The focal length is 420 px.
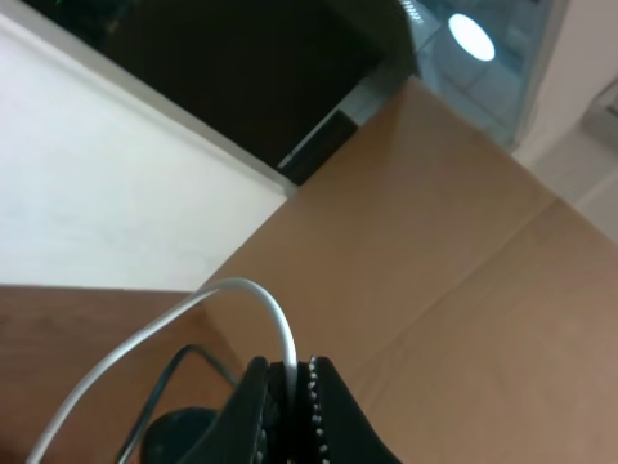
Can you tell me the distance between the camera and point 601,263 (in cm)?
78.9

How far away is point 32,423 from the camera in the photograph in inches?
20.30

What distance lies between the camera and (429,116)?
0.934m

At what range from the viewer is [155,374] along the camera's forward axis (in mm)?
758

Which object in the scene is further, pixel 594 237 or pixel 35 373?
pixel 594 237

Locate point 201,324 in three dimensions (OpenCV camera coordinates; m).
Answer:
(-0.262, 0.224, 1.008)

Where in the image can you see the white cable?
(170,316)

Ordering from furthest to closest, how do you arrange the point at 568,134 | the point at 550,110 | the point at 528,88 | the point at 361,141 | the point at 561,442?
1. the point at 568,134
2. the point at 550,110
3. the point at 528,88
4. the point at 361,141
5. the point at 561,442

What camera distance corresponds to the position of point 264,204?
98.4 cm

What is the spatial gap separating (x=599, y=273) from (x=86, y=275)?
94.4cm

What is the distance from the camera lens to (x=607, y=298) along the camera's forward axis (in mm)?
780

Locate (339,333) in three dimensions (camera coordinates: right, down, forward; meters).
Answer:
(0.066, 0.225, 0.935)

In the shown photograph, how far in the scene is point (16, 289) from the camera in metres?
0.641

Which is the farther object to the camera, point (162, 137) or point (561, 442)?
point (561, 442)

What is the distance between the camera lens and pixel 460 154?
90.0 centimetres

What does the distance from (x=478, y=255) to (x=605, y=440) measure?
382mm

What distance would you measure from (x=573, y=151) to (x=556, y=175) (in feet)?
0.686

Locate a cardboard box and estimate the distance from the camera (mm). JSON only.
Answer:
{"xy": [482, 258], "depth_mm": 860}

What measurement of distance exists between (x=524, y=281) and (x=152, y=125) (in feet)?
2.400
